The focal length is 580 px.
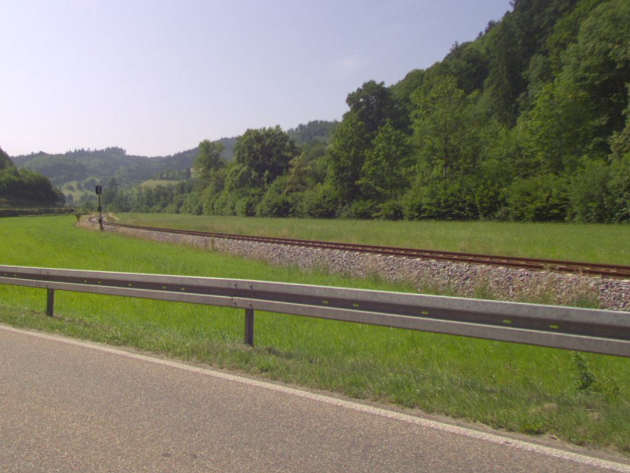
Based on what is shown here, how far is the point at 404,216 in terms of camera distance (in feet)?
236

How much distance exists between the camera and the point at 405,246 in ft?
86.8

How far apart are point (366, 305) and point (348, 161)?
224ft

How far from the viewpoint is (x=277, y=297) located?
1432 centimetres

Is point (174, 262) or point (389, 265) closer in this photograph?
point (389, 265)

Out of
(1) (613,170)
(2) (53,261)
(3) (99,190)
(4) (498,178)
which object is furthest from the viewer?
(4) (498,178)

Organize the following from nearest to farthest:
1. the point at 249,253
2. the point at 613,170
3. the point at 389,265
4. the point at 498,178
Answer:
the point at 389,265 → the point at 249,253 → the point at 613,170 → the point at 498,178

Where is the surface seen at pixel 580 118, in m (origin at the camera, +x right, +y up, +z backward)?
(24.91, 11.08, -59.93)

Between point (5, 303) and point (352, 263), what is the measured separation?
39.9 ft

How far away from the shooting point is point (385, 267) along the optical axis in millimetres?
19328

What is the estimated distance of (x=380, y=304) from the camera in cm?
1354

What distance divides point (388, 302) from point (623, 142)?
277 feet

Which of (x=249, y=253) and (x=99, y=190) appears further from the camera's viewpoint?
(x=99, y=190)

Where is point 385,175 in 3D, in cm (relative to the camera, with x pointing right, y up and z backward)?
(879, 773, -7680)

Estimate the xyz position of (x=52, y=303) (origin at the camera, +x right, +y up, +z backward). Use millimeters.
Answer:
(-6091, -1544, -12746)

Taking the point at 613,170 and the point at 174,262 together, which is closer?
the point at 174,262

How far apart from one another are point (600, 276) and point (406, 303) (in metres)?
4.45

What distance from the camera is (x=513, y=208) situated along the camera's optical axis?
192ft

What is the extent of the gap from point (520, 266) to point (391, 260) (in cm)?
431

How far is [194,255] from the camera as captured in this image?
95.9ft

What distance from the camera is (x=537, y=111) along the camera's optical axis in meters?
58.4

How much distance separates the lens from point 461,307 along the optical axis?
1330cm

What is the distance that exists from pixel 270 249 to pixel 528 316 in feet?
50.3
